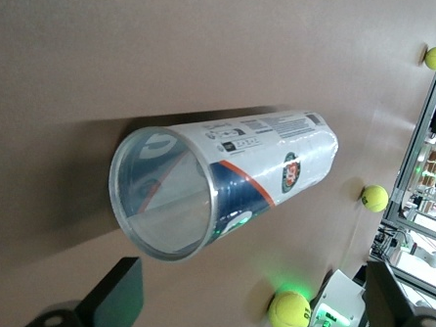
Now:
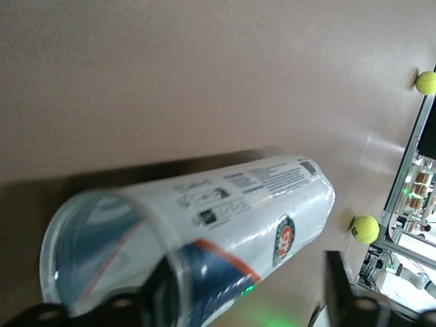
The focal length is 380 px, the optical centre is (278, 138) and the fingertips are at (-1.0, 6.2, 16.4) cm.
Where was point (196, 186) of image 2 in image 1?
[219, 126]
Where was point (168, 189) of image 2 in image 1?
[199, 127]
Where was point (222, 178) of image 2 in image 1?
[239, 122]
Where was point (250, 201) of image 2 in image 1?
[262, 139]
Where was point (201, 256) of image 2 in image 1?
[226, 170]
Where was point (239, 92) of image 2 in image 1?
[253, 54]
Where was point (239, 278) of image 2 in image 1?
[255, 192]
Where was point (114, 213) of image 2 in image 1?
[159, 152]
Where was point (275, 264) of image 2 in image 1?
[284, 191]
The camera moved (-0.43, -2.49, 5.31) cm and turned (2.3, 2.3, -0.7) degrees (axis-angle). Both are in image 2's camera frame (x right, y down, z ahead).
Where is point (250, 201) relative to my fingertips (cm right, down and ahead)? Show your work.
Same point in image 1: (262, 139)
Lens distortion: small
With the camera's turn undone = (262, 139) rotated by (-2.3, -2.3, 0.7) degrees = (247, 154)
Shift in y = 154 - 201 = -47 px
Pixels from centre = 154 - 138 = 16 px
Depth = (focal length * move down - pixels from centre * move ahead) / shift = (380 * (-2.49) - 16 * 5.31) / (-47) = (-946.2 - 84.96) / (-47) = -1031.16 / (-47) = 21.9 cm
Right of the camera = (x - centre x) * depth / focal length = (250 - 278) * 21.9 / 380 = -1.6 cm
Down from the camera = (y - centre y) * depth / focal length = (201 - 138) * 21.9 / 380 = 3.6 cm
Offset = (right, down, depth) - fingertips = (-1.6, 3.6, 21.9) - (-1.0, 6.2, 16.4) = (-0.6, -2.6, 5.5) cm
Between the fingers? no
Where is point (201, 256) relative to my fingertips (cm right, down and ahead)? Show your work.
Same point in image 1: (226, 170)
Lens distortion: small
With the camera's turn undone = (226, 170) rotated by (-2.3, -2.3, 0.7) degrees = (210, 185)
Shift in y = 185 - 256 = -71 px
Pixels from centre = 185 - 138 = 47 px
Depth = (focal length * move down - pixels from centre * move ahead) / shift = (380 * (-2.49) - 47 * 5.31) / (-71) = (-946.2 - 249.57) / (-71) = -1195.77 / (-71) = 16.8 cm
Right of the camera = (x - centre x) * depth / focal length = (201 - 278) * 16.8 / 380 = -3.4 cm
Down from the camera = (y - centre y) * depth / focal length = (256 - 138) * 16.8 / 380 = 5.2 cm
Offset = (right, down, depth) - fingertips = (-3.4, 5.2, 16.8) - (-1.0, 6.2, 16.4) = (-2.4, -1.0, 0.4) cm
Between the fingers? maybe
